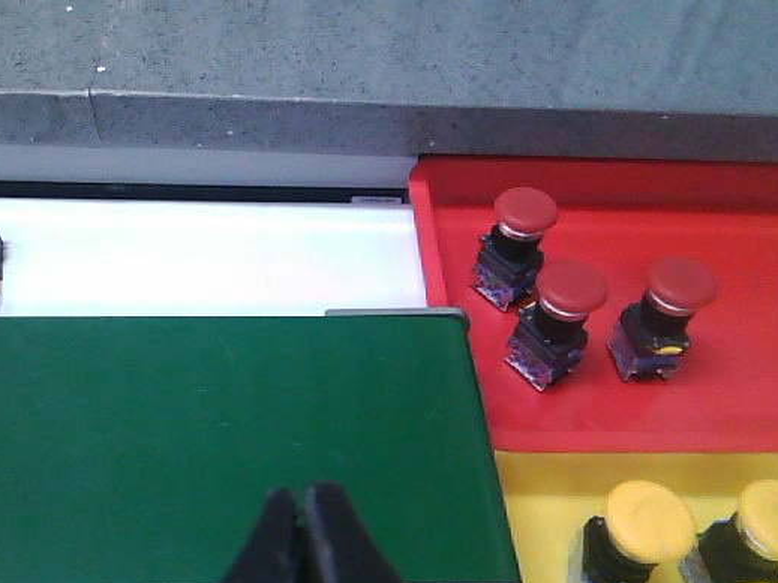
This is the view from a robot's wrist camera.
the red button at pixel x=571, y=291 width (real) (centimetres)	3.6
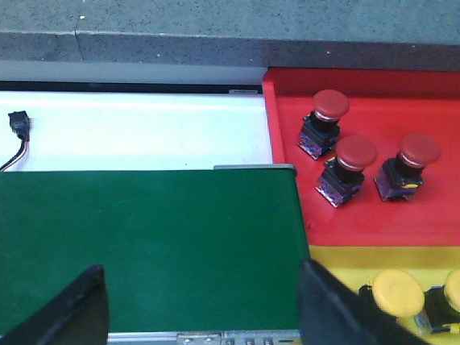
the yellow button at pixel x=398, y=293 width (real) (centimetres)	3.6
